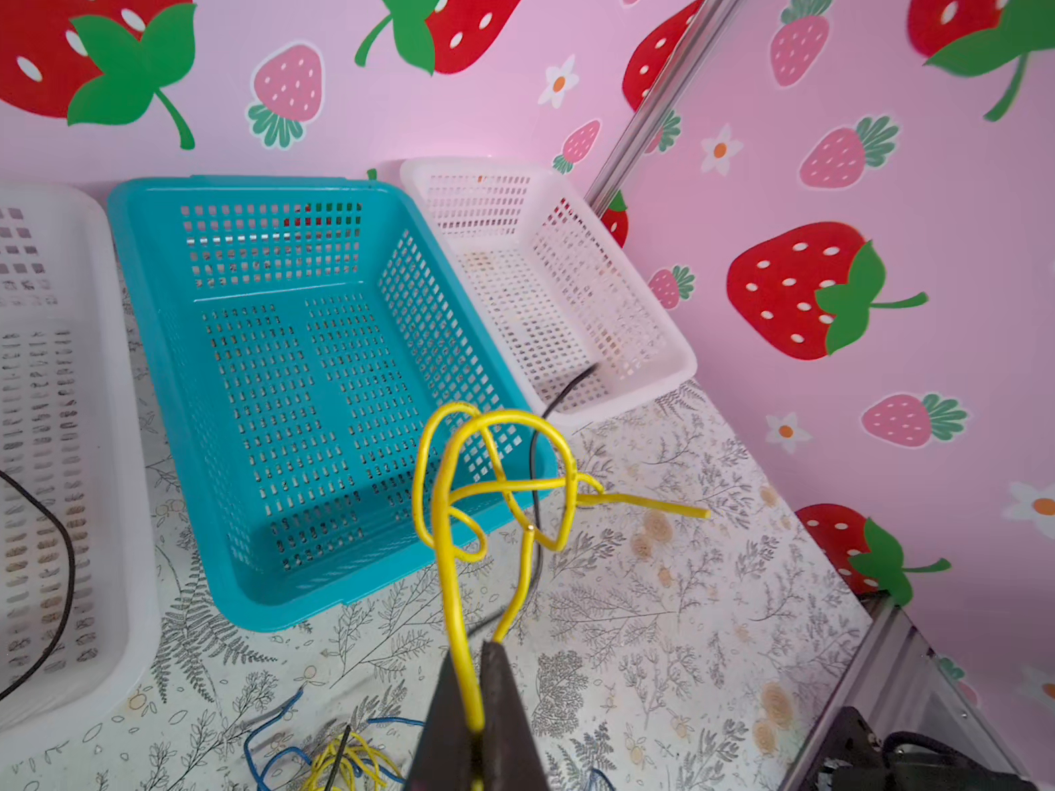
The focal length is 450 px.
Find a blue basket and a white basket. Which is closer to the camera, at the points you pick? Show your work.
Blue basket: pixel (311, 329), depth ≈ 47.7 cm
White basket: pixel (570, 310), depth ≈ 64.2 cm
Depths: 47.7 < 64.2
Closer: blue basket
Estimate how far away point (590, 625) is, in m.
0.44
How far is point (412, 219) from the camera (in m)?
0.47
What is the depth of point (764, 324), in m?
0.66
